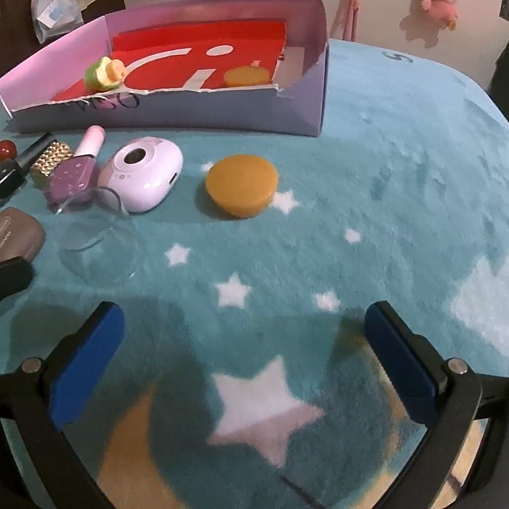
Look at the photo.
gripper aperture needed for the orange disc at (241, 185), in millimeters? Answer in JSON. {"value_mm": 37}
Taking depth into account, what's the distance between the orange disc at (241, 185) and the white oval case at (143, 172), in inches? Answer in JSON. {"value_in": 2.1}
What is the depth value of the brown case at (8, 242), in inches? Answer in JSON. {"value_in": 5.1}
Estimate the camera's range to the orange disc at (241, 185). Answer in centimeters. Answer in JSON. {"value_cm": 14.6}
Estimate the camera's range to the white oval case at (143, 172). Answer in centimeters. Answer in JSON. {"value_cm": 14.9}
